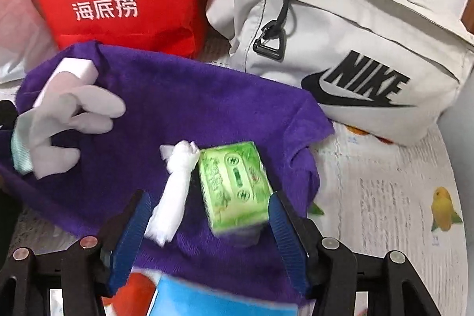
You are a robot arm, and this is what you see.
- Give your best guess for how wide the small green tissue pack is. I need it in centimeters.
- Roughly 5.5 centimetres
